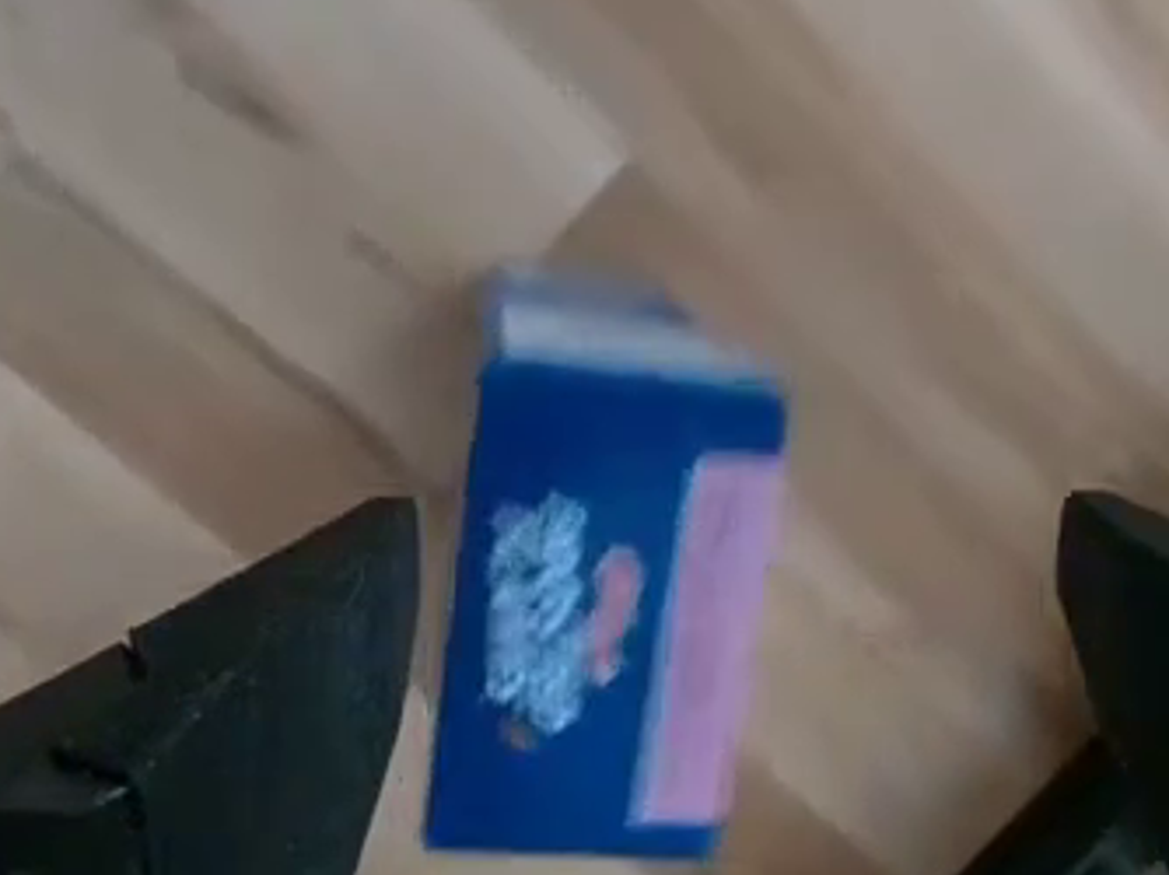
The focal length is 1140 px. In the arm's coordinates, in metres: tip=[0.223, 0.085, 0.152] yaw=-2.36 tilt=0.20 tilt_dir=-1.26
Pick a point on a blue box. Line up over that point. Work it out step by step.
Blue box: pixel (607, 631)
Where the gripper would land: (691, 421)
Gap right in the image ≈ -0.010 m
Gap up in the image ≈ -0.029 m
Image right, in the arm's axes = (cos(yaw), sin(yaw)) = (cos(-2.36), sin(-2.36)) = (-0.710, -0.704)
Image up, in the arm's axes = (-sin(yaw), cos(yaw)) = (0.704, -0.710)
Move = gap right · image right + gap up · image up = -0.010 · (-0.710, -0.704) + (-0.029) · (0.704, -0.710) = (-0.013, 0.028) m
Target = tip + move = (0.223, 0.085) + (-0.013, 0.028) = (0.210, 0.113) m
Distance to move = √((-0.013)² + 0.028²) = 0.031 m
Lined up before moving (within 0.02 m)? 0.031 ≥ 0.02, so no
